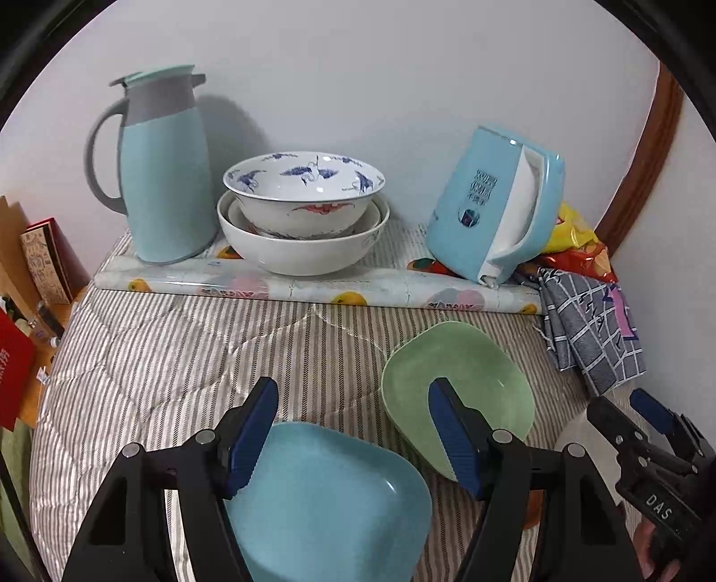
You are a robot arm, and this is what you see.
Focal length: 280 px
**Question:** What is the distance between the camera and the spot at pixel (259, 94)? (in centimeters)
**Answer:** 26.5 cm

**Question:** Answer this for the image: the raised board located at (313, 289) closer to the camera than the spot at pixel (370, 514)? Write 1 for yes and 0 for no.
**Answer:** 0

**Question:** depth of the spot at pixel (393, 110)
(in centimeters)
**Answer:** 30.3 cm

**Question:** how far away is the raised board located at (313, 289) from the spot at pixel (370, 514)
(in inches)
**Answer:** 8.4 in

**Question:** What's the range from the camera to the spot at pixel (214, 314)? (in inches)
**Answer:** 10.3 in

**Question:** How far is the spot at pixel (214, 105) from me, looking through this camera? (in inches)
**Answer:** 10.3 in

